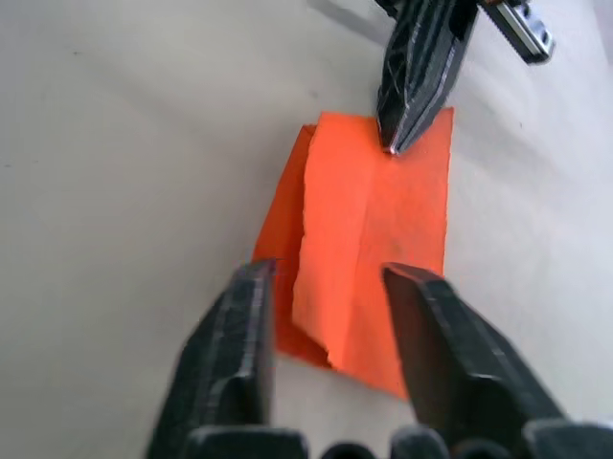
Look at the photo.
Query: How far is point column 391, row 78 from where the picture was taken? Answer in a sentence.
Result: The estimated depth of point column 391, row 78 from the camera is 16 cm.
Query: Which is farther out, point column 535, row 239 or point column 206, row 265? Answer in a sentence.
Result: Of the pair point column 535, row 239 and point column 206, row 265, the one farther out is point column 535, row 239.
Query: I wonder if point column 508, row 193 is further away from the camera than point column 129, row 263. (yes/no)
Result: yes
Query: Point column 401, row 268 — depth? Answer in a sentence.
Result: By my estimate, point column 401, row 268 is 10 cm from the camera.
